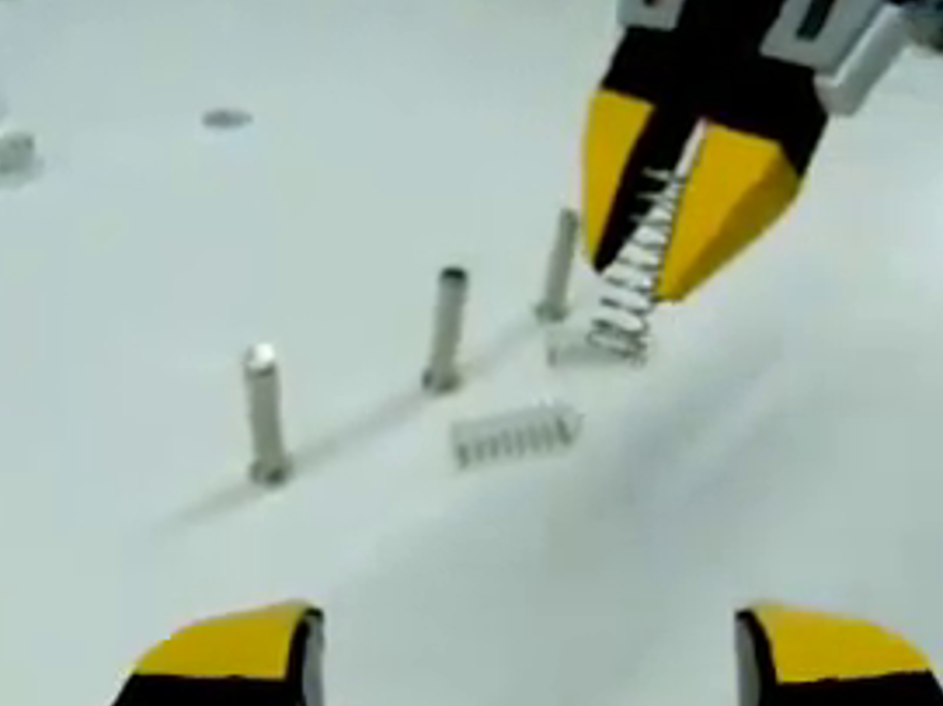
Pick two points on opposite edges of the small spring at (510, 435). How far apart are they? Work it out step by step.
True size ≈ 5.4 cm
Opposite edges: (452, 448), (578, 420)
Size in the image = √((578 − 452)² + (448 − 420)²) = 129 px
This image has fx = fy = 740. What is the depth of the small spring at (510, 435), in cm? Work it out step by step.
Depth = focal length × true size / size in the image = 740 × 5.4 / 129 = 31.0 cm
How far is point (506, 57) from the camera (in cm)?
73.7
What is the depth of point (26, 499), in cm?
21.8
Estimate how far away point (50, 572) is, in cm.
19.7
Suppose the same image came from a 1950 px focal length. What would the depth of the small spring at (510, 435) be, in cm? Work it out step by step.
Depth = focal length × true size / size in the image = 1950 × 5.4 / 129 = 81.6 cm
